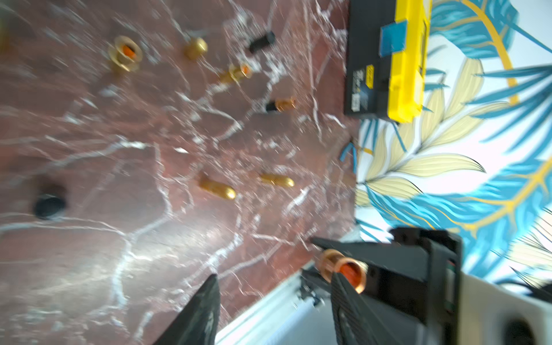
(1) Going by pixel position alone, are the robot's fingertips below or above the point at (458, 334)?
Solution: above
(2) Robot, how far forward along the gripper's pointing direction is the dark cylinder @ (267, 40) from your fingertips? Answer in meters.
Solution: about 0.298 m
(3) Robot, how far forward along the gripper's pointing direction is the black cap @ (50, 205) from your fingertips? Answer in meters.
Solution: about 0.064 m
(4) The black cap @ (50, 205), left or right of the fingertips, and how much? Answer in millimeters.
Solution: left 180 mm
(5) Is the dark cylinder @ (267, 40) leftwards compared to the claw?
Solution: yes
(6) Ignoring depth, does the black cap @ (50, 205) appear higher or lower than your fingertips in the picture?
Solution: higher
